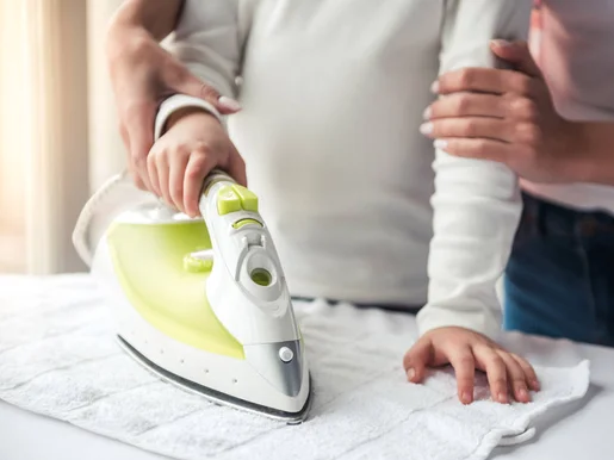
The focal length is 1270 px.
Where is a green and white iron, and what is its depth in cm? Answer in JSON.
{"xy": [199, 296], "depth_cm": 94.3}
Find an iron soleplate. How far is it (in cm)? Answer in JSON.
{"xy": [217, 395], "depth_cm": 88.9}
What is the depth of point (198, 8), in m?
1.13
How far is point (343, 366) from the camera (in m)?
0.97
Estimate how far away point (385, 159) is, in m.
1.13
